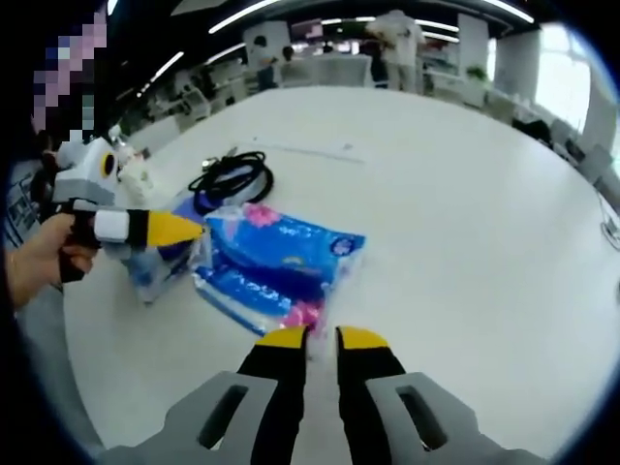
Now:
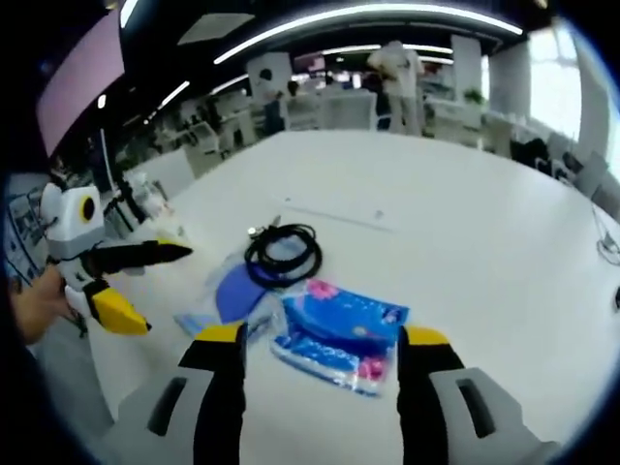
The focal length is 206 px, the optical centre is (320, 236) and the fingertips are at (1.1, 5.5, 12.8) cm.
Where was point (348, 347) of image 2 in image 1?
[274, 282]
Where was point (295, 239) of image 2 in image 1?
[247, 168]
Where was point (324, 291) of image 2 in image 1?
[263, 216]
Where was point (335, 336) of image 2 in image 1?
[258, 265]
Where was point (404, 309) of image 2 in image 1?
[359, 238]
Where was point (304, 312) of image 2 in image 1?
[231, 237]
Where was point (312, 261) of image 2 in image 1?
[260, 187]
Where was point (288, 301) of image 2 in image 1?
[213, 223]
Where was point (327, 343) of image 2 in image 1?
[250, 275]
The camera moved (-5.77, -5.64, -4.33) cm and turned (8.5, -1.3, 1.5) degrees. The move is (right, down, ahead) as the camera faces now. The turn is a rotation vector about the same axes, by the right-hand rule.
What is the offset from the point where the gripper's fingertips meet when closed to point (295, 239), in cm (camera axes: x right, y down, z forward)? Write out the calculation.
Match in image 1: (247, 168)
Lens distortion: too large to triangulate
Depth by eye ≈ 31.0 cm
Right of the camera = (x - centre x) · depth / focal length = (295 - 320) · 31.0 / 206 = -3.8 cm
Down from the camera = (y - centre y) · depth / focal length = (239 - 236) · 31.0 / 206 = 0.5 cm
Offset = (right, down, depth) - fingertips = (-3.8, 0.5, 31.0) - (1.1, 5.5, 12.8) = (-4.9, -5.0, 18.2) cm
Between the fingers? no
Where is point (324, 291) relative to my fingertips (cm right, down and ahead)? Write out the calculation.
Match in image 1: (263, 216)
Lens distortion: small
Corrected for the turn = (263, 216) rotated by (-8.5, 1.3, -1.5) degrees = (268, 248)
Parallax in x = 268 - 324 = -56 px
Pixels from centre = 268 - 320 = -52 px
Depth = (focal length · move right - pixels from centre · move ahead) / parallax = (206 · (-5.77) - (-52) · (-4.33)) / (-56) = (-1188.62 - 225.16) / (-56) = -1413.78 / (-56) = 25.2 cm
Right of the camera ≈ 0.5 cm
Down from the camera ≈ 6.9 cm
Offset = (right, down, depth) - fingertips = (0.5, 6.9, 25.2) - (1.1, 5.5, 12.8) = (-0.6, 1.4, 12.4) cm
Between the fingers? no
